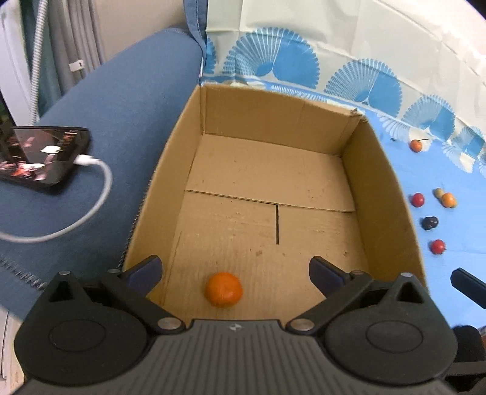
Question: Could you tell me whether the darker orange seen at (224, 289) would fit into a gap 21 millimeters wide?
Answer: No.

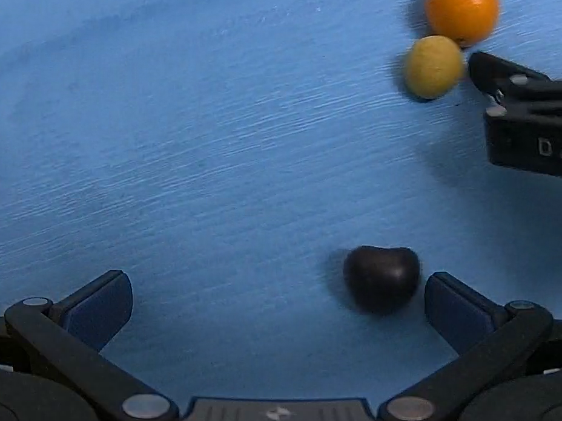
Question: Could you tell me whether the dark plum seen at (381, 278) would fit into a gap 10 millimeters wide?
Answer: No.

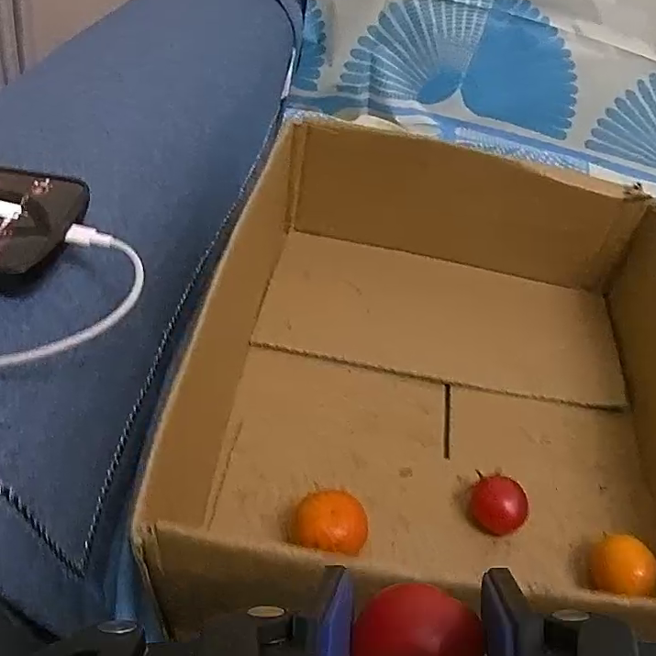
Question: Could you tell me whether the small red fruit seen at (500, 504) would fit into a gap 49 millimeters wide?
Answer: Yes.

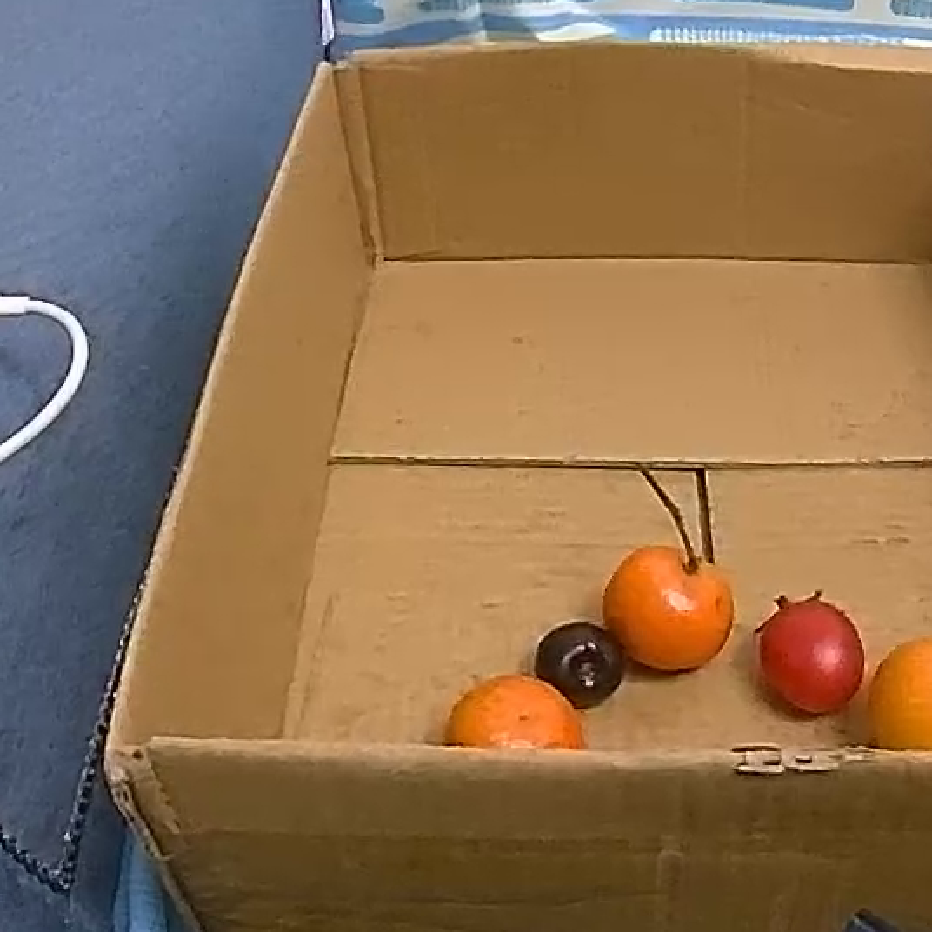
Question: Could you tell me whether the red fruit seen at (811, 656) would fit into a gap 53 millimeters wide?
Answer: Yes.

